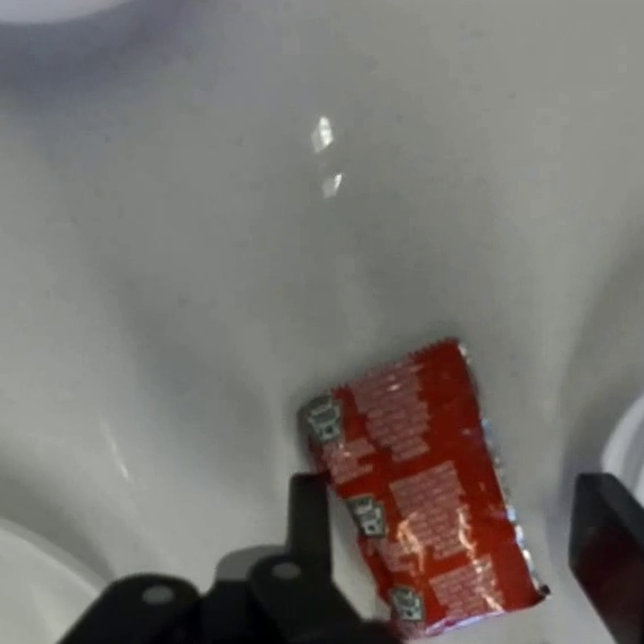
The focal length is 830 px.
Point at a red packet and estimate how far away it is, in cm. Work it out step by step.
Location: (431, 488)
Edges: (353, 519), (496, 470)
Size in pixels = sqrt((496 - 353)**2 + (519 - 470)**2) = 151 px
Real size ~ 3.1 cm
Depth = focal length * real size / size in pixels = 830 * 3.1 / 151 = 17.0 cm
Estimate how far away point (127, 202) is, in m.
0.159
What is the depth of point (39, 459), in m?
0.182
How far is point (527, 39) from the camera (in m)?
0.145
